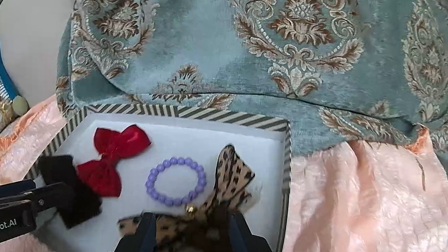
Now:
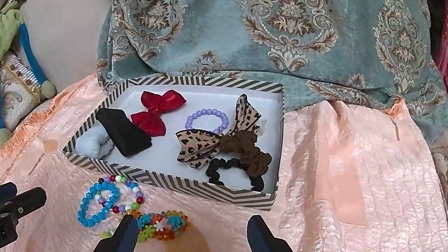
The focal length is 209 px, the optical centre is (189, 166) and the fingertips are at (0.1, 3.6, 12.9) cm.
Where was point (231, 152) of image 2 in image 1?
[203, 247]
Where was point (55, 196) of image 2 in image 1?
out of view
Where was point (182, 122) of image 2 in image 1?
[143, 177]
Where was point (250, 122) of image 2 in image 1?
[237, 188]
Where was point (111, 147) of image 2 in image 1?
[54, 209]
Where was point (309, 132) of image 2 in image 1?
[323, 203]
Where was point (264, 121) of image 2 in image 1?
[259, 186]
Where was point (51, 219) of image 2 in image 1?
out of view
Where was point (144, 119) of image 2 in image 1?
[94, 172]
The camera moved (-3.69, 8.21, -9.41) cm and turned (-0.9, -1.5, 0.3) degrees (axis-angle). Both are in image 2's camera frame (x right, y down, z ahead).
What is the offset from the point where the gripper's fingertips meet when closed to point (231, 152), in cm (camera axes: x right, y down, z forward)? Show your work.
Same point in image 1: (203, 247)
Lens distortion: small
With the camera's turn undone = (203, 247) rotated by (0.9, 1.5, -0.3) degrees = (209, 243)
Parallax in y = 243 - 152 = 91 px
Pixels from centre = 243 - 166 = 77 px
Depth = (focal length * move down - pixels from centre * move ahead) / parallax = (209 * 8.21 - 77 * (-9.41)) / 91 = (1715.89 - (-724.57)) / 91 = 2440.46 / 91 = 26.8 cm
Right of the camera = (x - centre x) * depth / focal length = (231 - 189) * 26.8 / 209 = 5.4 cm
Down from the camera = (y - centre y) * depth / focal length = (152 - 166) * 26.8 / 209 = -1.8 cm
From the fingertips = (right, down, depth) - fingertips = (5.4, -1.8, 26.8) - (0.1, 3.6, 12.9) = (5.3, -5.4, 13.9) cm
Between the fingers? no
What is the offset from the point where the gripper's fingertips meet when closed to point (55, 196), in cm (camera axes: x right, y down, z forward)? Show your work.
Same point in image 1: out of view, so can't triangulate
Depth by eye ≈ 27.8 cm
Right of the camera ≈ -21.0 cm
Down from the camera ≈ 4.8 cm
From the fingertips = (right, down, depth) - fingertips = (-21.0, 4.8, 27.8) - (0.1, 3.6, 12.9) = (-21.1, 1.2, 14.9) cm
Between the fingers? no
